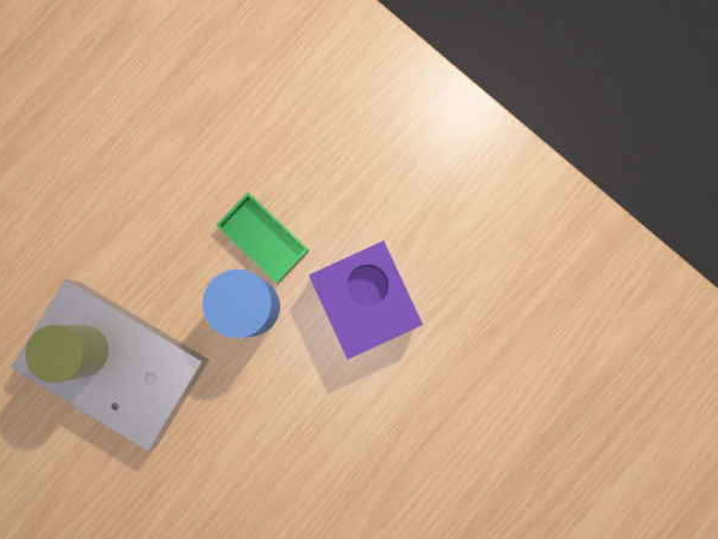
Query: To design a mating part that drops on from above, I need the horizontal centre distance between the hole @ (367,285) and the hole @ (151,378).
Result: 21.3 centimeters
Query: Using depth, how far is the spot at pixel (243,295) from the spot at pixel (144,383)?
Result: 13.5 centimeters
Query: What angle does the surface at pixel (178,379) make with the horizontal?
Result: 0 degrees
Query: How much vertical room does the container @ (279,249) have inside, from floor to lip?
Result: 1.3 centimeters
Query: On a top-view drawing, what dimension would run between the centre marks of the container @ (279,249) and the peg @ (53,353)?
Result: 19.3 centimeters
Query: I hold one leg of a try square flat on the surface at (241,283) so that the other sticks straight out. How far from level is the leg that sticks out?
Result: 90 degrees
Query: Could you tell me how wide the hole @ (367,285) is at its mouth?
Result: 3.7 centimeters
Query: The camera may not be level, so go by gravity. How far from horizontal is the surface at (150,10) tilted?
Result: 0 degrees
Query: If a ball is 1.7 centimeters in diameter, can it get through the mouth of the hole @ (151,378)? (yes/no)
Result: no
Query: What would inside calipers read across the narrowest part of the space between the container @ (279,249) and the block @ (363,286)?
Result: 2.0 centimeters
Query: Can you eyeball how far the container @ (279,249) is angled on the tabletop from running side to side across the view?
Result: 43 degrees
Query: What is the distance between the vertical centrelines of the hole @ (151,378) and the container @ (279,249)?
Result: 16.4 centimeters
